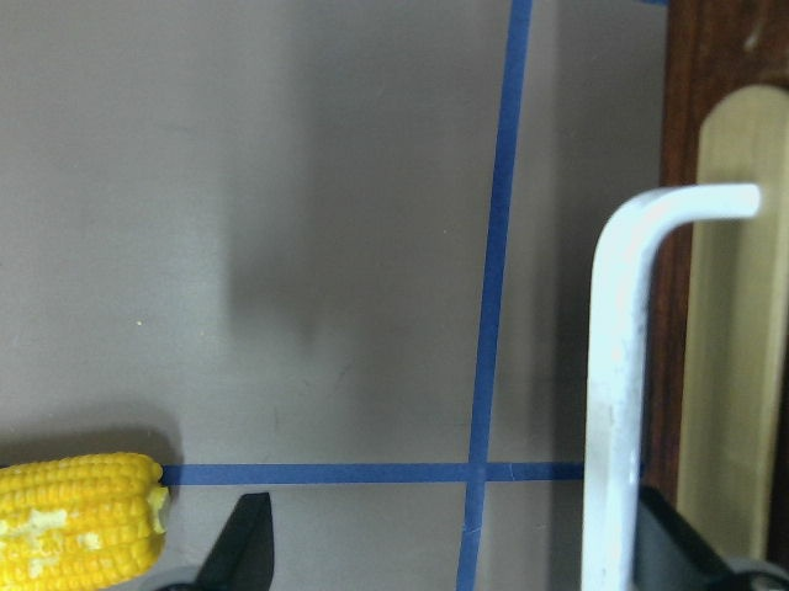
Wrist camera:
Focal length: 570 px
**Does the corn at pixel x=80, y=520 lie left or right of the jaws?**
left

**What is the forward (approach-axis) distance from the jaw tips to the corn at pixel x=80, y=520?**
47 mm

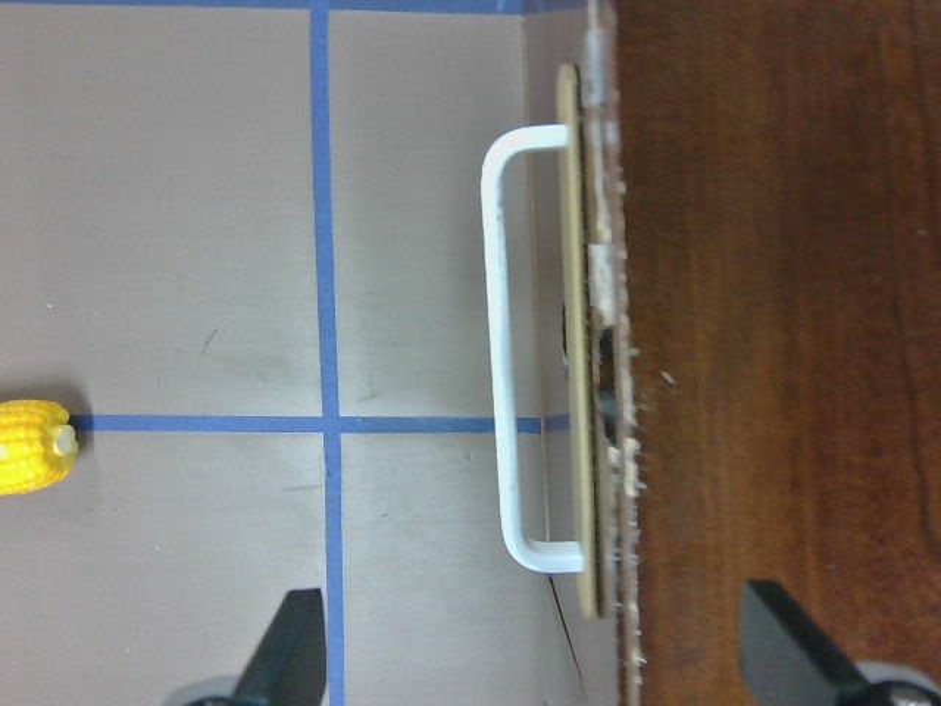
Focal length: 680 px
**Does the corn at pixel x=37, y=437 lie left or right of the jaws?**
left

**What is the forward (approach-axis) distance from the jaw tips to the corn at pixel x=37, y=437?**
204 mm

